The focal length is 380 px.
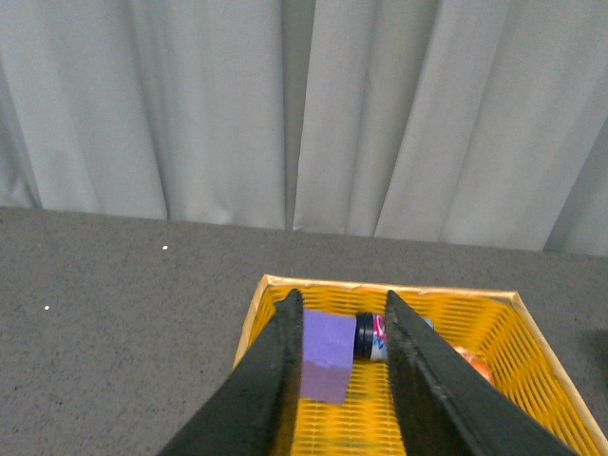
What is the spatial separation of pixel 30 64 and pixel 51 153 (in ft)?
0.399

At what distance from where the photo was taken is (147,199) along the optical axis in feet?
1.861

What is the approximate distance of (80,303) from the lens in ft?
1.460

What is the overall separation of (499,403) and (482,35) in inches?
17.52

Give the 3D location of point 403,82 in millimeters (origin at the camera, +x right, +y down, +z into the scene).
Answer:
(120, -183, 455)

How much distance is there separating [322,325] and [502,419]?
0.299m

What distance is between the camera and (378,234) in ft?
1.900

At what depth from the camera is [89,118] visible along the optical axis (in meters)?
0.491

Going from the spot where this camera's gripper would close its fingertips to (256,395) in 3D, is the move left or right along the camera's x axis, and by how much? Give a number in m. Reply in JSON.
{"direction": "left", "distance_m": 0.018}

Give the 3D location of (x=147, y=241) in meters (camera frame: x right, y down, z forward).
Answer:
(-0.224, 0.011, 0.543)

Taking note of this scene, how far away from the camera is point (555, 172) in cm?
50.8

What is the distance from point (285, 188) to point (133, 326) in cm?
27.2

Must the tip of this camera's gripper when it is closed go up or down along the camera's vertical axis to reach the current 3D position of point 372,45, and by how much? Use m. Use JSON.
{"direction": "up", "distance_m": 0.233}

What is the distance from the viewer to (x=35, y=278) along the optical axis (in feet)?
1.552

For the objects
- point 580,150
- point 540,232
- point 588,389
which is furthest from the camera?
point 540,232

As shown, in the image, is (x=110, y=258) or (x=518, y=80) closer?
(x=518, y=80)

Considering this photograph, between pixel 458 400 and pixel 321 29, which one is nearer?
pixel 458 400

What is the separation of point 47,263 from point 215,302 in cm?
23.9

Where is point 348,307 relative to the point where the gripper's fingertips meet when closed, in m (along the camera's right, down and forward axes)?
(0.038, 0.062, 0.314)

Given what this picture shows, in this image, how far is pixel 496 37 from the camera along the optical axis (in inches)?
15.92

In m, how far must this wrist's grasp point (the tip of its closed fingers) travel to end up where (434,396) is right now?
0.038

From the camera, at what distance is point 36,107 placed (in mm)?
496

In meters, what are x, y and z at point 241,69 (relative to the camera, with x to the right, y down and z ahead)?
(-0.073, -0.193, 0.444)

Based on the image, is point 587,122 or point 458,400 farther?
point 587,122

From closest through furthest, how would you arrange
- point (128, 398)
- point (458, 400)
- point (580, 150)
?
point (458, 400) → point (128, 398) → point (580, 150)

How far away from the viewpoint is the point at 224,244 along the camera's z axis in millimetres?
549

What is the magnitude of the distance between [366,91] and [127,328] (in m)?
0.391
